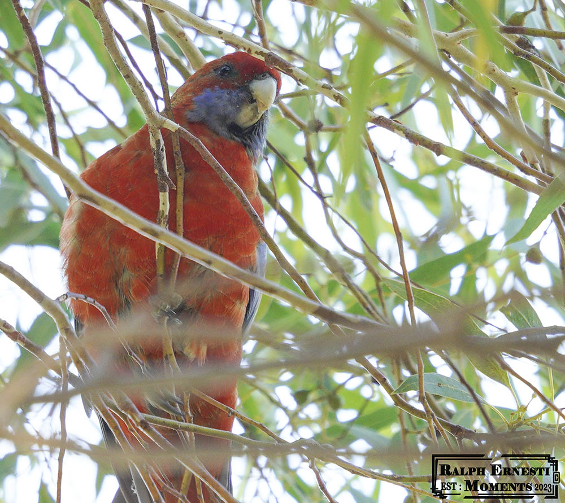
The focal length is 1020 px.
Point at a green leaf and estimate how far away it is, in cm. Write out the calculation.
Pixel: (468, 326)
Edge pixels: (385, 279), (509, 382)
Size in the image = sqrt((509 - 385)^2 + (382 - 279)^2) = 161 px
Physical size ≈ 7.5 cm
Depth = focal length * physical size / size in the image = 1020 * 7.5 / 161 = 47.5 cm
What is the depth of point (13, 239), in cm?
58.2
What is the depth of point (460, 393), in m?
0.477
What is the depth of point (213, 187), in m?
0.536
